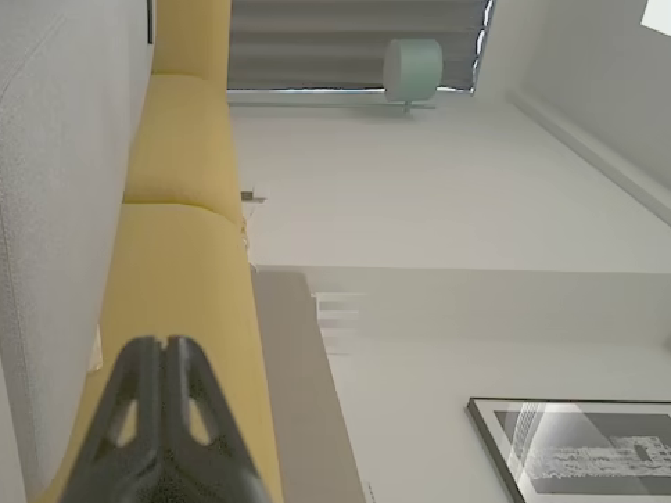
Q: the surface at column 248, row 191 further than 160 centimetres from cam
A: Yes.
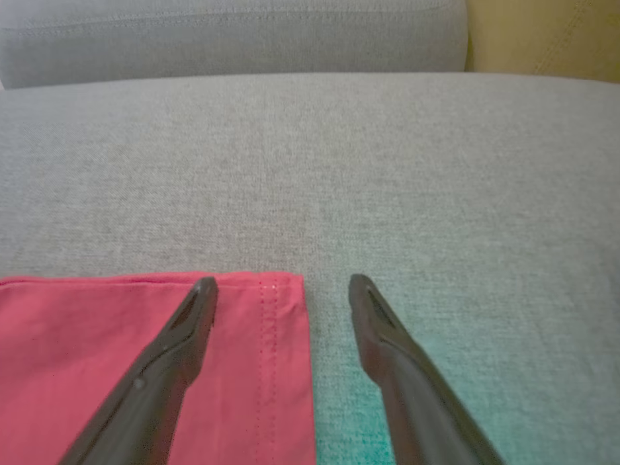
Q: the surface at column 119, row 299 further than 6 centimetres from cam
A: Yes.
